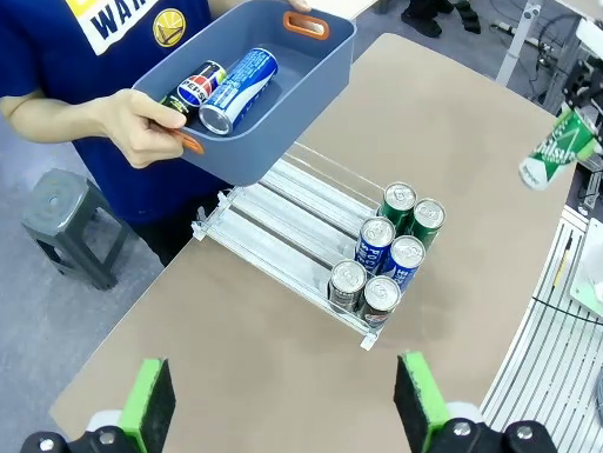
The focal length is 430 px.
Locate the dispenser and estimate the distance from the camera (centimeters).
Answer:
(295,211), 79.1 centimeters

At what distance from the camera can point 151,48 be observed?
0.56m

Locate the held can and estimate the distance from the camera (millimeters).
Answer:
(553, 150), 504 millimeters

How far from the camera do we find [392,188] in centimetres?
65.2

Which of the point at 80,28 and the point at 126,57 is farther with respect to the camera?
the point at 126,57

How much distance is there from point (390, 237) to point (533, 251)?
0.36 meters

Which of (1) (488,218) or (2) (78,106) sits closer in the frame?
(2) (78,106)

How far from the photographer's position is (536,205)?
2.637 feet

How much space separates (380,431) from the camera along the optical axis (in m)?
0.61

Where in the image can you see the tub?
(307,77)

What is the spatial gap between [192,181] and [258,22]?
0.35m

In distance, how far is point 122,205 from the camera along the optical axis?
0.77 meters

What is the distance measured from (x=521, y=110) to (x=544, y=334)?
21.09 inches

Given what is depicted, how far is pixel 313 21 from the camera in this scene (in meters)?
0.56

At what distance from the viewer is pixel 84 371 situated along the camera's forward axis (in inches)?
25.65

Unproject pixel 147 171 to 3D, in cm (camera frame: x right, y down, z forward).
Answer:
(-27.5, -10.0, 72.1)

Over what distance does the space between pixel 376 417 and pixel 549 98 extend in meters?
1.85

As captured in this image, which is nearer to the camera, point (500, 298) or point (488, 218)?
point (500, 298)

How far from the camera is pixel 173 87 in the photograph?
1.747 ft

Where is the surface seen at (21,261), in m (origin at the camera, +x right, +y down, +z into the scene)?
(-1.310, 0.163, 1.684)
